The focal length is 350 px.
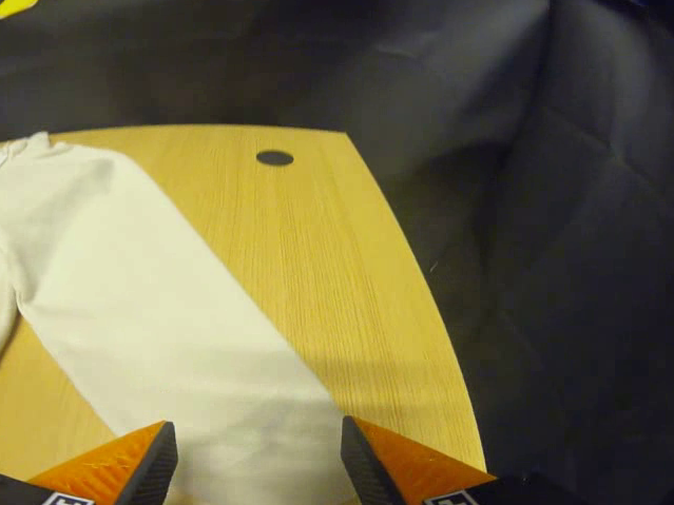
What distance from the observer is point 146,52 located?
0.417 meters

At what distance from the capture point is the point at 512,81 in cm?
51.8

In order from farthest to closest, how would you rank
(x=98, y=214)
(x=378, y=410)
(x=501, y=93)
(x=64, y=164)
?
1. (x=501, y=93)
2. (x=64, y=164)
3. (x=98, y=214)
4. (x=378, y=410)

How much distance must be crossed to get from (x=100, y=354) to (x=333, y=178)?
370 millimetres

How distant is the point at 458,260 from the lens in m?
0.759

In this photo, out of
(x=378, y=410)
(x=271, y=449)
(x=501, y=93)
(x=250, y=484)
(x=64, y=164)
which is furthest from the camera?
(x=501, y=93)

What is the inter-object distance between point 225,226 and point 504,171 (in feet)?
1.852

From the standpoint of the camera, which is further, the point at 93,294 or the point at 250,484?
the point at 93,294

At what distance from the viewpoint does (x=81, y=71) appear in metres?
0.398

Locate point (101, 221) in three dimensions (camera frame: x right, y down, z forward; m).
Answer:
(-0.237, -0.041, 0.285)

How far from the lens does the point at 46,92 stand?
0.398 metres

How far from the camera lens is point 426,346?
26.1cm

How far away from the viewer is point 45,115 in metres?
0.433

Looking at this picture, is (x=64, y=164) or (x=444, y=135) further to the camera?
(x=444, y=135)

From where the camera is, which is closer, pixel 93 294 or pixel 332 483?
pixel 332 483

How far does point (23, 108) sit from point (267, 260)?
656 mm

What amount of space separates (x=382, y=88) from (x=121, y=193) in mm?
484

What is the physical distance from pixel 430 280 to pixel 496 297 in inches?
9.64

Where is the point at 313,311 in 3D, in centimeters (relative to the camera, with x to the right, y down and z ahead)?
(-1.8, 5.3, 26.4)

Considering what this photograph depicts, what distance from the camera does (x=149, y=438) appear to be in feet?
0.340

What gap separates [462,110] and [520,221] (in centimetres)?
25.9

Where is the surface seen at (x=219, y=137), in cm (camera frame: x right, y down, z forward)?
(-18.5, -22.2, 51.2)

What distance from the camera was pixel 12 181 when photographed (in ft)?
1.019
